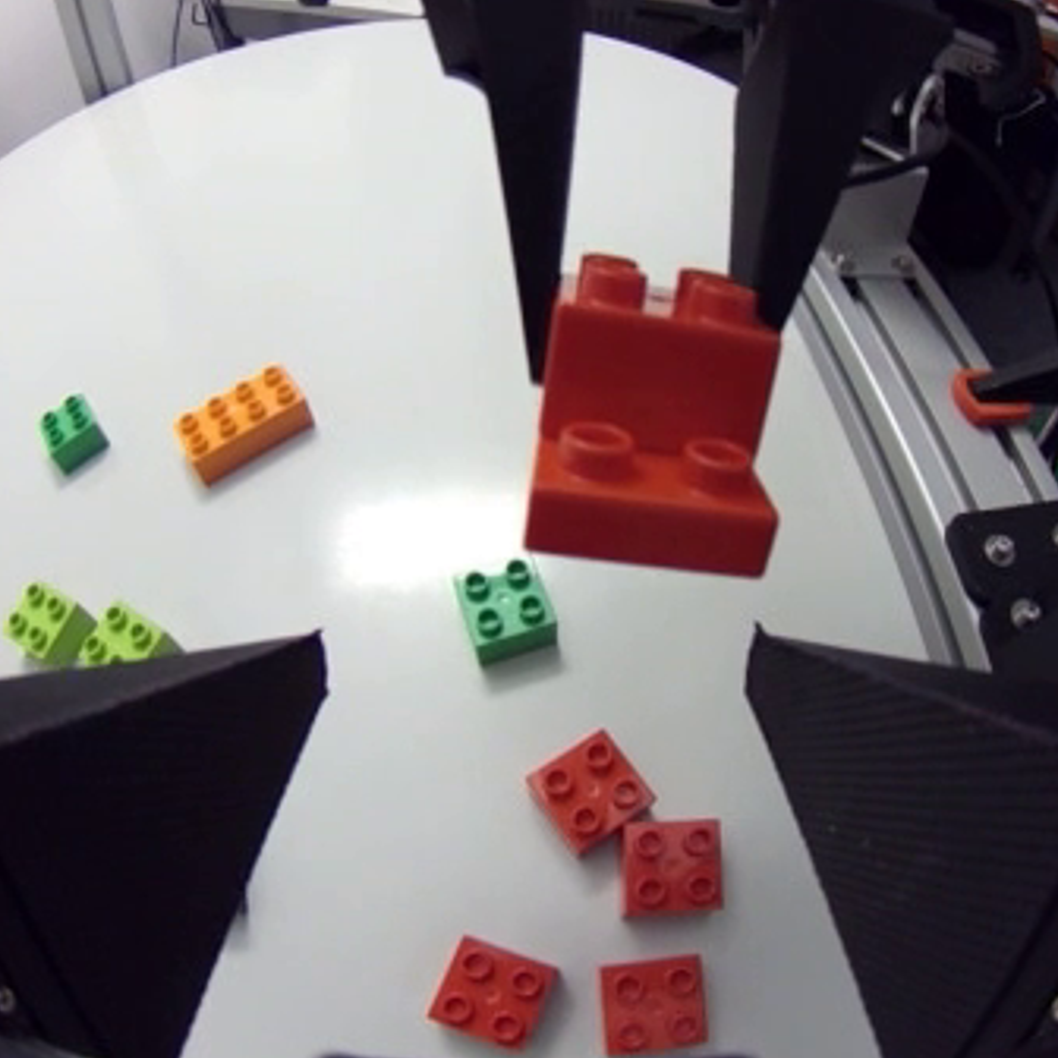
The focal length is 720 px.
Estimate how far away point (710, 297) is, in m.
0.094
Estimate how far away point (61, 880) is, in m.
0.045
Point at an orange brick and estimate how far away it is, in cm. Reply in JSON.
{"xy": [253, 414], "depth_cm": 31.6}
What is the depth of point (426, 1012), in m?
0.183
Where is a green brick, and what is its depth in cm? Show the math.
Pixel: (505, 599)
Edges: (468, 622), (546, 598)
Span in the image = √((546 - 468)² + (622 - 598)²) = 82 px
True span ≈ 3.0 cm
Depth = focal length · true span / span in the image = 720 · 3.0 / 82 = 26.3 cm
